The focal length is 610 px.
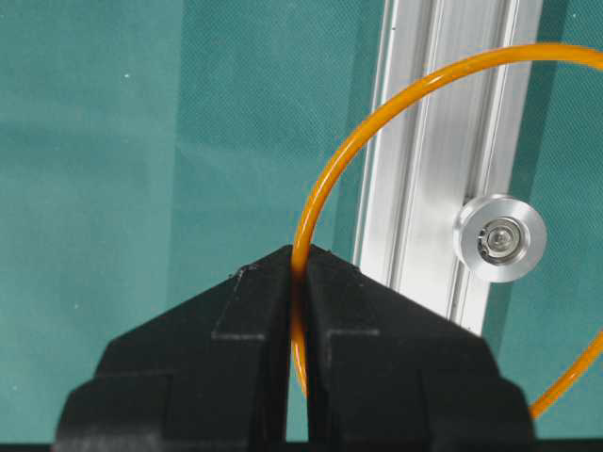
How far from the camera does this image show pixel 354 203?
0.972 feet

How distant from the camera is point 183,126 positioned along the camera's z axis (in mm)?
281

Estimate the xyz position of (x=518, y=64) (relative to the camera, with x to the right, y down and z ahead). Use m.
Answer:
(0.088, -0.068, 0.244)

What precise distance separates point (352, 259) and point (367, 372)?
0.22 m

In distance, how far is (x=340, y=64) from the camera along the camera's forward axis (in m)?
0.27

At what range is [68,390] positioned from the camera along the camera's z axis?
31.8cm

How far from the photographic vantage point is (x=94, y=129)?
28.0 cm

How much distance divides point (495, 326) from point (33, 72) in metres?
0.25

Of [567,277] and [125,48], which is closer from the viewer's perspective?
[125,48]

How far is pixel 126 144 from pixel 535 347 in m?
0.23

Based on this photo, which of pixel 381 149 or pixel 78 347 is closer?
pixel 381 149

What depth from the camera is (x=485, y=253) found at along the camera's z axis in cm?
23.4

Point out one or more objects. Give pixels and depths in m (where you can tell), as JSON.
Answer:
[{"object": "rubber", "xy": [377, 113]}, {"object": "silver rail", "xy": [443, 141], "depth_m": 0.253}, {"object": "shaft", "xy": [499, 238], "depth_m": 0.232}]

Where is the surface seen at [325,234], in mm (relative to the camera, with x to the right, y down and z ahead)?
(14, 0, 300)

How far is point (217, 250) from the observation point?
0.983 ft

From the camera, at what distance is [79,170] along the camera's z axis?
0.29m

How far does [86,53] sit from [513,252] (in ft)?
0.66
